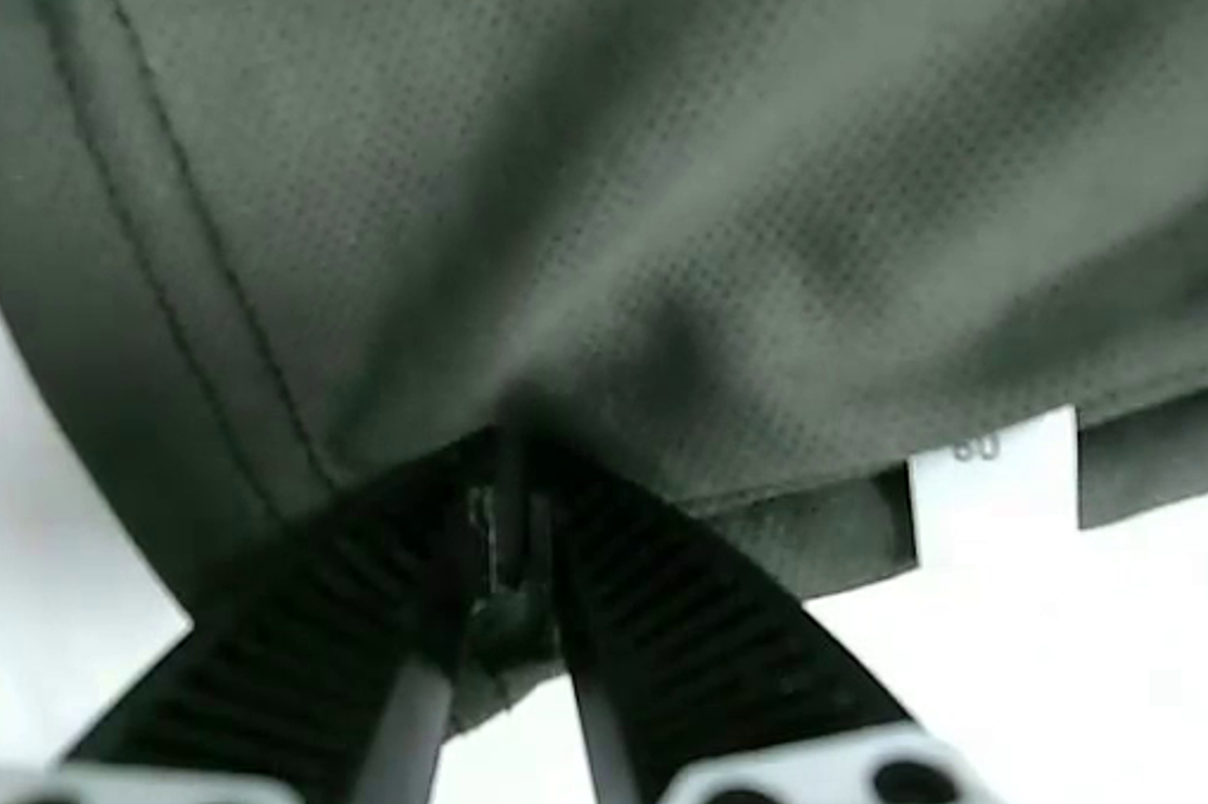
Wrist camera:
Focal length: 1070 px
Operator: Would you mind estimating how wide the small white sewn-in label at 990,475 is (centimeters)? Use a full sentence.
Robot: Edge to edge, the small white sewn-in label at 990,475 spans 1.9 centimeters.
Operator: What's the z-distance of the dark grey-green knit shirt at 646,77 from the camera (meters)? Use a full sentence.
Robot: From where the picture was taken, the dark grey-green knit shirt at 646,77 is about 0.107 meters away.
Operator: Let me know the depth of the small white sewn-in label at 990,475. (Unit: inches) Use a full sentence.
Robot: The depth of the small white sewn-in label at 990,475 is 5.0 inches.
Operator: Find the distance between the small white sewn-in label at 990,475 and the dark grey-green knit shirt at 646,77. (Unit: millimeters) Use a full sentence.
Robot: The estimated distance from the dark grey-green knit shirt at 646,77 to the small white sewn-in label at 990,475 is 63 millimeters.
